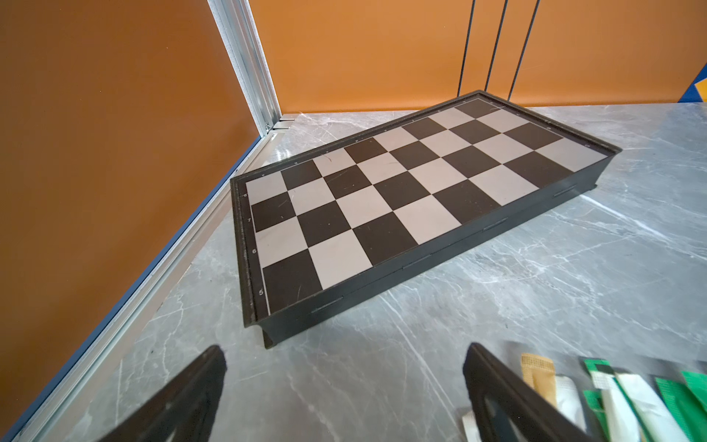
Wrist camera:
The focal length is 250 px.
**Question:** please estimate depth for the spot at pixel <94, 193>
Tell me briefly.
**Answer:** Maybe 9.1 in.

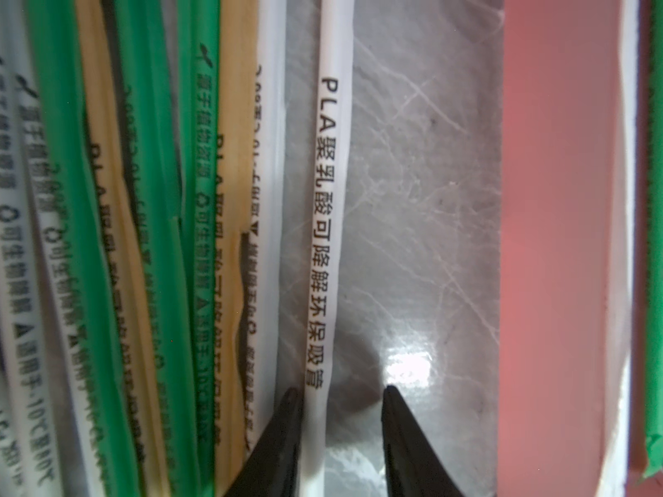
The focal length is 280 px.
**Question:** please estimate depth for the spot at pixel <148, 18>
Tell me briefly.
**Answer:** Maybe 3.1 in.

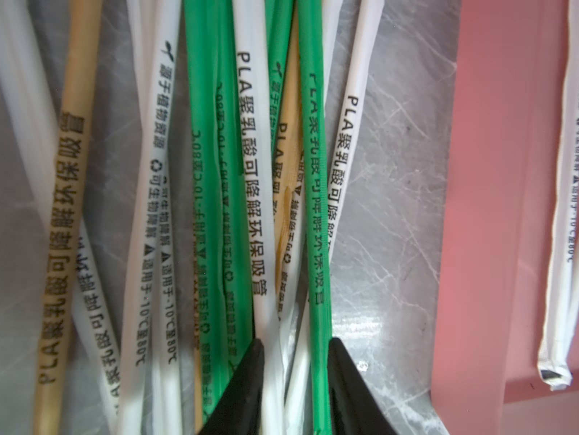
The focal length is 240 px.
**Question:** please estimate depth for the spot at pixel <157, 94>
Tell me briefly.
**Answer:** Maybe 3.5 in.

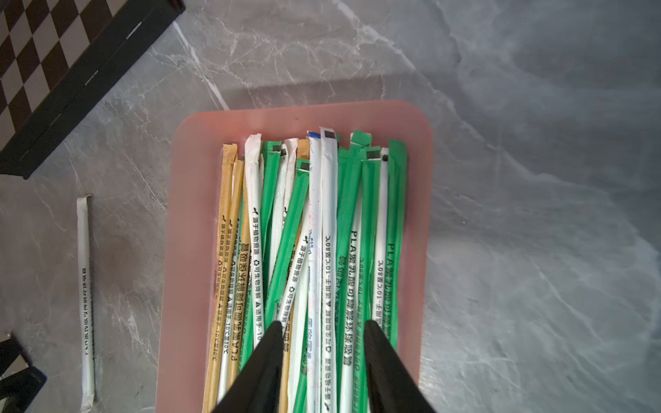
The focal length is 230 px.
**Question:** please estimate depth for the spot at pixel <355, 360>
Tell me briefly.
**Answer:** Maybe 6.6 in.

